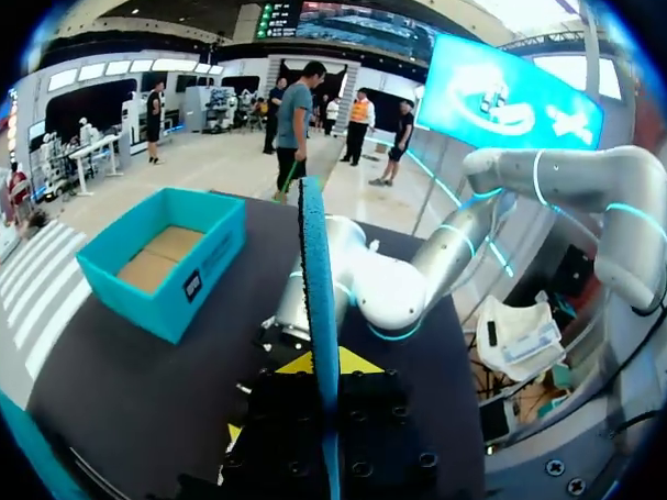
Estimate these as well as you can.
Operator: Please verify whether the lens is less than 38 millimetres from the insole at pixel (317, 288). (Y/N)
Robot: N
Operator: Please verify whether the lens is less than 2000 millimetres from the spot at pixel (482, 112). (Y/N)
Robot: Y
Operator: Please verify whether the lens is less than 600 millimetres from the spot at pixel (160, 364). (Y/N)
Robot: Y
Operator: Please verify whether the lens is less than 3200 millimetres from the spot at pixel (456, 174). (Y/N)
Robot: N
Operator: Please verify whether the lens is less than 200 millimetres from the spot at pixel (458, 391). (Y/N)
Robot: N
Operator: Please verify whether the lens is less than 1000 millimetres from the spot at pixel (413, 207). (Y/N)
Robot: N
